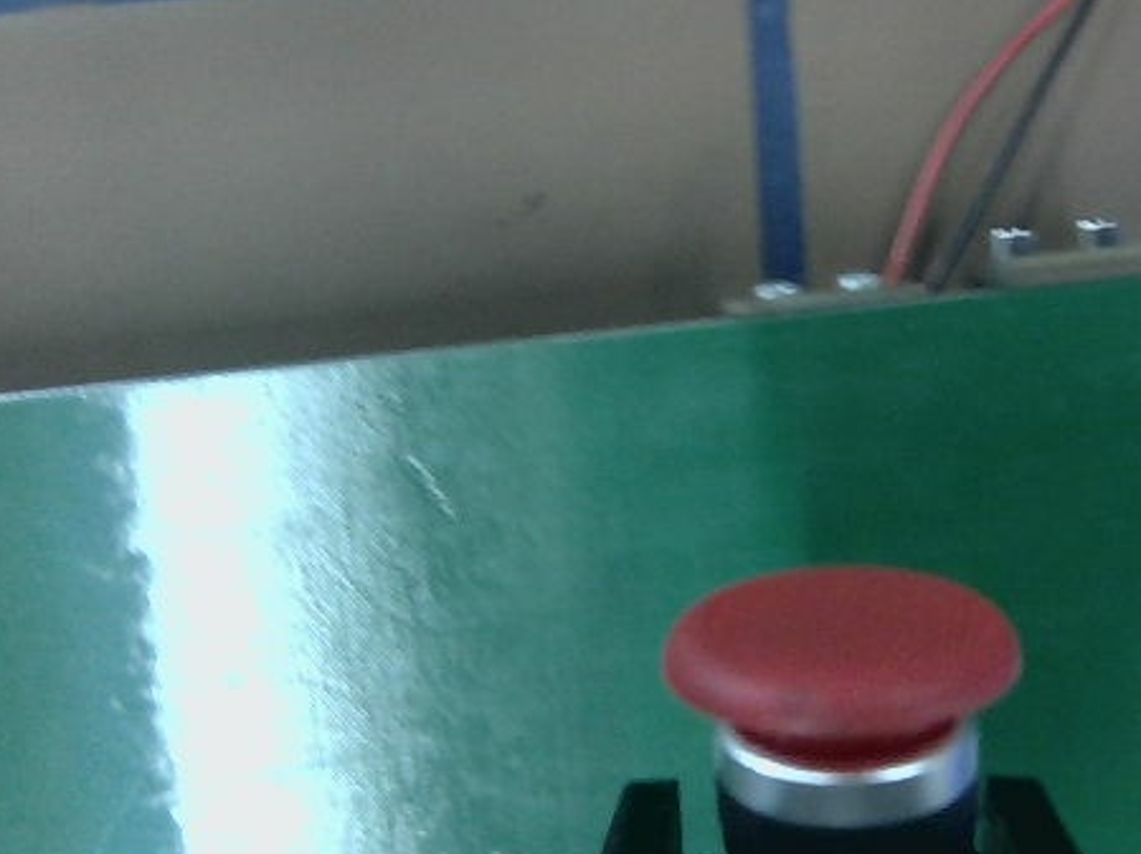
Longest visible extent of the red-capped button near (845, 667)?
My estimate is 4.7 cm.
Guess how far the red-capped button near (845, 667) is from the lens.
About 15.0 cm from the camera.
